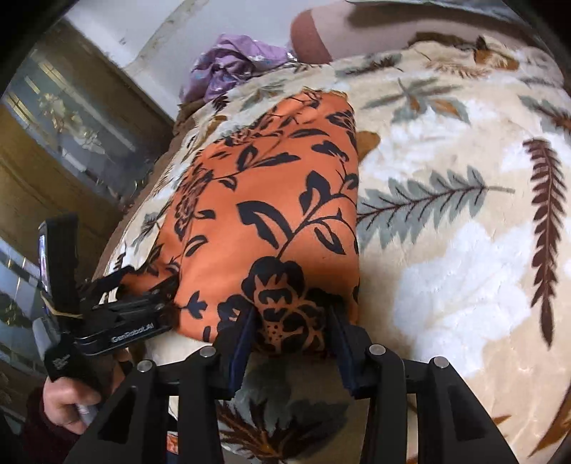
depth reading for the spot at pixel 300,244: 118 millimeters
depth reading for the spot at pixel 195,138: 540 millimeters
depth reading for the spot at pixel 292,96: 219 millimeters
depth reading for the spot at pixel 266,219: 128 millimeters
depth reading for the spot at pixel 177,268: 182 millimeters
depth reading for the spot at pixel 220,392: 63 millimeters
the spot at pixel 435,291 depth: 109 millimeters
